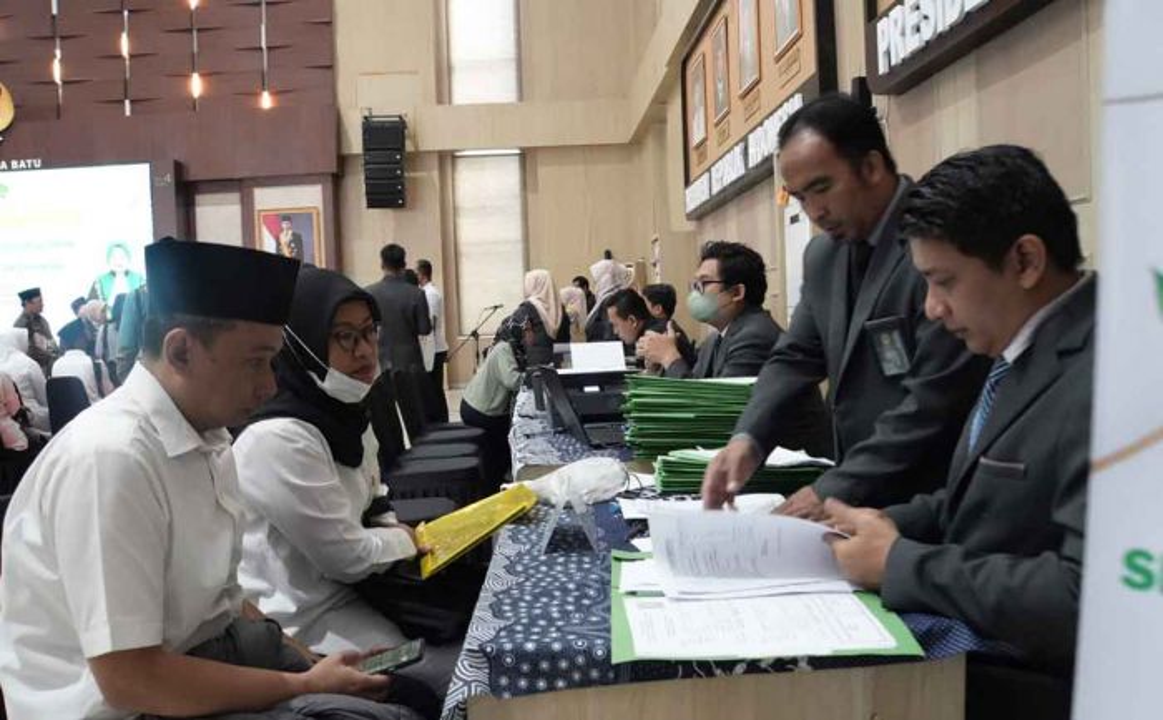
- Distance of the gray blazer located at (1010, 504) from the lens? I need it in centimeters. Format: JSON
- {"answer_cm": 213.5}
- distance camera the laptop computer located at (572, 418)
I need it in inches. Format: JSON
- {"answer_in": 154.3}
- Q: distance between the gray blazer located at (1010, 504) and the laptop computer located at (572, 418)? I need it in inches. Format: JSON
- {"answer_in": 75.3}
